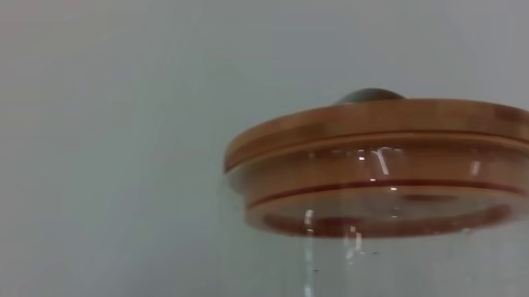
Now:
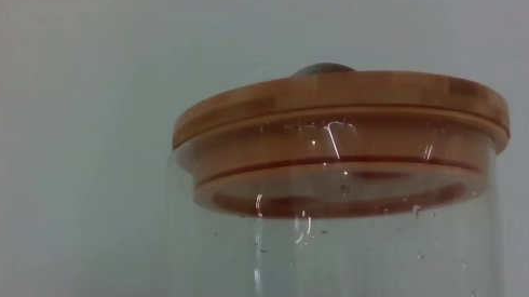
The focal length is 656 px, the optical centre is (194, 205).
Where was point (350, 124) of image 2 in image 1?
[398, 150]
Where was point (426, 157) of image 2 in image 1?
[473, 180]
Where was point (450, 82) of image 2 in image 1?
[496, 109]
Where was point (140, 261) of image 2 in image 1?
[190, 279]
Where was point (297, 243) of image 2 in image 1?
[347, 261]
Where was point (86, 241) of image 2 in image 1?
[139, 259]
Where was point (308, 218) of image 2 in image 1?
[357, 237]
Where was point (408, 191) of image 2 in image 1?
[455, 213]
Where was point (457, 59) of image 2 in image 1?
[500, 82]
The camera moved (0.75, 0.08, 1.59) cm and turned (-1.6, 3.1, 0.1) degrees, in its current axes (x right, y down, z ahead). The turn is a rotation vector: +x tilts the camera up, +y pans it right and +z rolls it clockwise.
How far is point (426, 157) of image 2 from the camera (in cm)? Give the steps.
Same point in image 1: (473, 180)
Lens distortion: small
With the camera's turn undone = (473, 180) rotated by (1.6, -3.1, -0.1) degrees = (432, 162)
Parallax in x = 432 - 426 = 6 px, too small to triangulate
Depth ≈ 24.6 cm
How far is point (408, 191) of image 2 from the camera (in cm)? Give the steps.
Same point in image 1: (455, 213)
Lens distortion: small
With the camera's turn undone = (455, 213) rotated by (1.6, -3.1, -0.1) degrees = (415, 194)
Parallax in x = 415 - 408 = 7 px, too small to triangulate
Depth ≈ 26.9 cm
